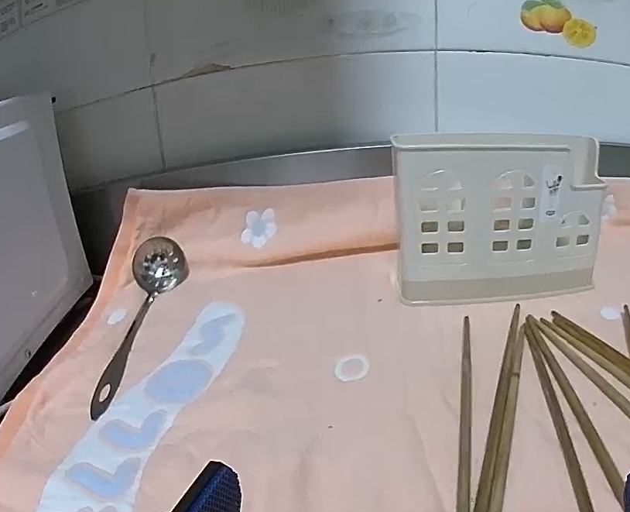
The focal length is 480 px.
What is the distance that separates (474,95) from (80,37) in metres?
0.490

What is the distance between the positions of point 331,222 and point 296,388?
9.53 inches

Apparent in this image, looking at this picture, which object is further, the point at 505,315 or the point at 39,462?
the point at 505,315

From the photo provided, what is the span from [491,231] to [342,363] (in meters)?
0.167

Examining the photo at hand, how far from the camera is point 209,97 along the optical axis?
0.534 metres

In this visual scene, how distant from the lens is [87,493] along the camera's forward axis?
0.853ft

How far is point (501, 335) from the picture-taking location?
1.159ft

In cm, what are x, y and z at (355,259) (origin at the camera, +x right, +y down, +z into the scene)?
(4.4, 0.4, 51.8)

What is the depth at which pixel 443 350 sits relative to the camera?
0.347 meters

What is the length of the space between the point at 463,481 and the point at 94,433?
0.869 feet

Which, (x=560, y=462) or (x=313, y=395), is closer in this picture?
(x=560, y=462)

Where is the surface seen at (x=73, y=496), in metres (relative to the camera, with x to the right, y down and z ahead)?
(-0.171, 0.145, 0.259)

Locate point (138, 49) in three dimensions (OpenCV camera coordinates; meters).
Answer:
(-0.223, -0.250, 0.512)

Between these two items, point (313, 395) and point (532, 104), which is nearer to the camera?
point (313, 395)

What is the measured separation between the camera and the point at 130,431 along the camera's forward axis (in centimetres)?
31.2

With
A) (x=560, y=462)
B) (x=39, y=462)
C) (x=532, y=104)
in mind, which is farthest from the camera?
(x=532, y=104)

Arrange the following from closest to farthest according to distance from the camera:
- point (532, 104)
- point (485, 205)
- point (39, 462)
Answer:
point (39, 462), point (485, 205), point (532, 104)

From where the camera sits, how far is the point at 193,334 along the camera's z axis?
1.395ft

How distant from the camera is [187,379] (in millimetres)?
360

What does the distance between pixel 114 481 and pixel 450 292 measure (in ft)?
1.025

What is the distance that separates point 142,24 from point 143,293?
314mm

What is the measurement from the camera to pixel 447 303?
40.9cm

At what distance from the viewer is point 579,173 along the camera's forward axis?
40.6 centimetres
